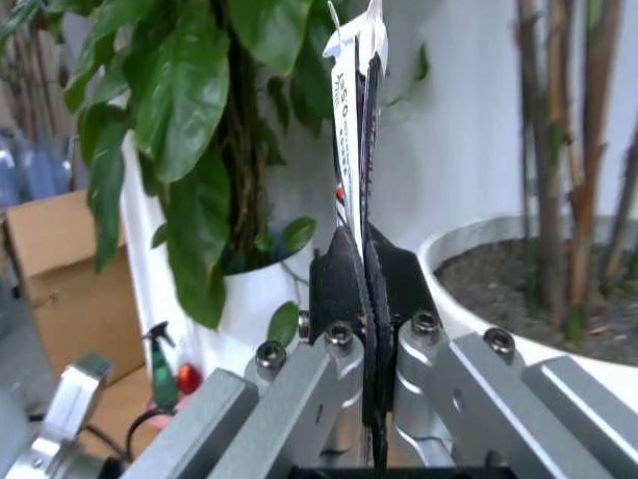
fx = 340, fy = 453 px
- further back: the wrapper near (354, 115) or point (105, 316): Point (105, 316).
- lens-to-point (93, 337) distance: 120.9 cm.
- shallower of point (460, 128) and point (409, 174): Point (460, 128).
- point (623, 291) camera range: 43.9 cm.
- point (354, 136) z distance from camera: 13.1 cm.
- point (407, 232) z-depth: 104.8 cm.
